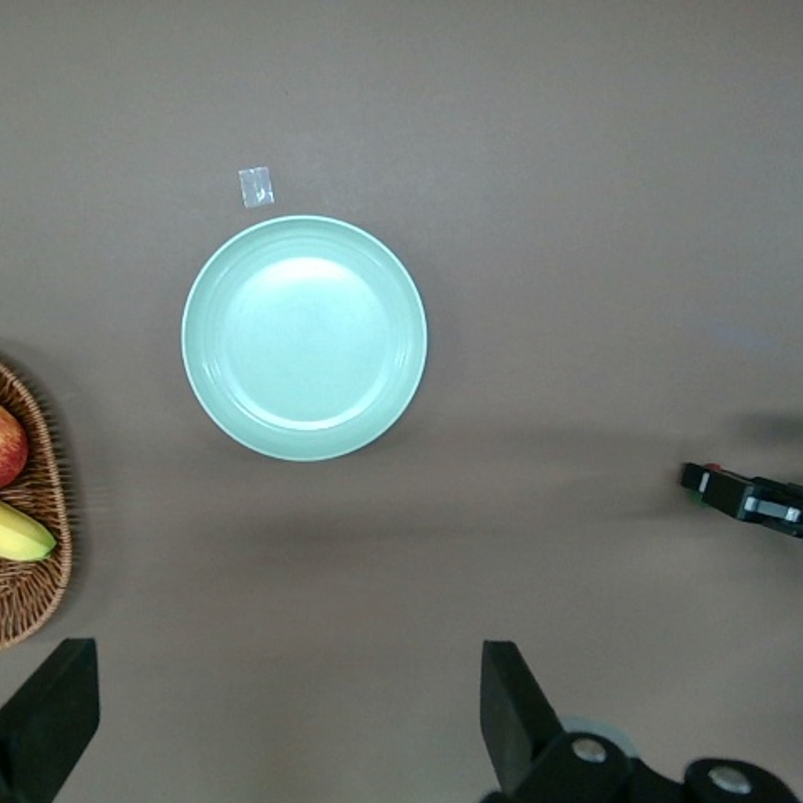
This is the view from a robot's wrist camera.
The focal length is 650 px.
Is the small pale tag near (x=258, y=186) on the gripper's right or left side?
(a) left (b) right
a
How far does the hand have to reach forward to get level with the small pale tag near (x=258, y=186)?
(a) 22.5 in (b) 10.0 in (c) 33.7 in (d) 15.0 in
d
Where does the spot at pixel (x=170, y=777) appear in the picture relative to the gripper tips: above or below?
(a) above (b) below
b
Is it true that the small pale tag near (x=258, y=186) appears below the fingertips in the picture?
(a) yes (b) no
b
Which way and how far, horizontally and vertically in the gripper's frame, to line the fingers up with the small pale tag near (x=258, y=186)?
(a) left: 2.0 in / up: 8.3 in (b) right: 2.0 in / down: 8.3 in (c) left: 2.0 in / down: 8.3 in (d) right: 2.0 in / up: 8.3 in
a
